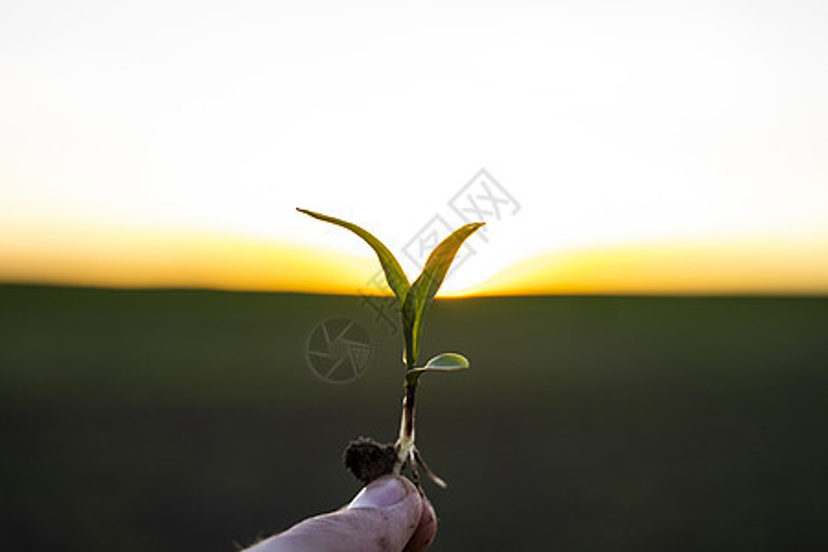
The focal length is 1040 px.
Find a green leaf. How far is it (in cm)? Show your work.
Position in the image: (429, 287)
Edge pixels: (405, 361), (460, 227)
Size in pixels = sqrt((460 - 405)^2 + (361 - 227)^2) = 145 px
Physical size: about 4.0 cm
Distance from the camera = focal length * physical size / size in pixels = 1040 * 4.0 / 145 = 28.7 cm
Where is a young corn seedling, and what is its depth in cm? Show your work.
Position in the image: (413, 328)
Edge pixels: (394, 471), (453, 232)
Size in pixels = sqrt((453 - 394)^2 + (471 - 232)^2) = 246 px
Physical size: about 6.7 cm
Distance from the camera = focal length * physical size / size in pixels = 1040 * 6.7 / 246 = 28.3 cm
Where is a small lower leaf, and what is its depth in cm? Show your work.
Position in the image: (438, 367)
Edge pixels: (405, 376), (466, 359)
Size in pixels = sqrt((466 - 405)^2 + (376 - 359)^2) = 63 px
Physical size: about 1.7 cm
Distance from the camera = focal length * physical size / size in pixels = 1040 * 1.7 / 63 = 28.1 cm
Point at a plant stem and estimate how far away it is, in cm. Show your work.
Position in the image: (407, 427)
Edge pixels: (398, 473), (411, 381)
Size in pixels = sqrt((411 - 398)^2 + (473 - 381)^2) = 93 px
Physical size: about 2.5 cm
Distance from the camera = focal length * physical size / size in pixels = 1040 * 2.5 / 93 = 28.0 cm
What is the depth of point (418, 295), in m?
0.290
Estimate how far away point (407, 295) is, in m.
0.291
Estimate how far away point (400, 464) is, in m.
0.278
